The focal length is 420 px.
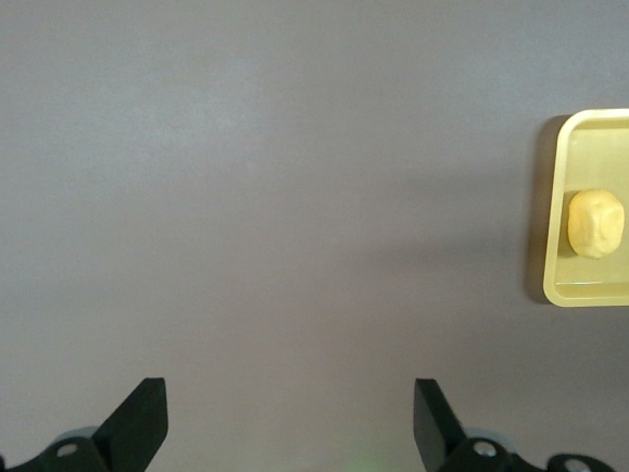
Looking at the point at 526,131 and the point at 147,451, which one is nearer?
the point at 147,451

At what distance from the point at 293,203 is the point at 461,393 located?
0.379 metres

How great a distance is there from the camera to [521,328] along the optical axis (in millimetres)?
603

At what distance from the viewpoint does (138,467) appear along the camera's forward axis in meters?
0.127

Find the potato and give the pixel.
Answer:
(595, 223)

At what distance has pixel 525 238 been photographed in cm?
57.7

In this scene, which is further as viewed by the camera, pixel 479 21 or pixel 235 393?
pixel 235 393

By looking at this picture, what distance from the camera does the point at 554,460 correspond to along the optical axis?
0.322 ft

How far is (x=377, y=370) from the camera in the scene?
0.620 m

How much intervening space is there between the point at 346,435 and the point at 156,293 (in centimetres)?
36.0

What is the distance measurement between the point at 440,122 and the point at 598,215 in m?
0.231

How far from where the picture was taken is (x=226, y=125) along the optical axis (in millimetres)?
553

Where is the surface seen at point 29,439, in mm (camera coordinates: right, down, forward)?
(-453, 324, 658)

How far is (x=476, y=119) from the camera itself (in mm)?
546

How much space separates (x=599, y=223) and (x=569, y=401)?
0.933 feet

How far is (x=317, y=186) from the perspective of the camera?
22.35 inches

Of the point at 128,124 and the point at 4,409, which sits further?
the point at 4,409

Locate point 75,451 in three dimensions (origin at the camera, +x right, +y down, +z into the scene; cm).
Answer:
(-5.9, 5.3, 10.2)
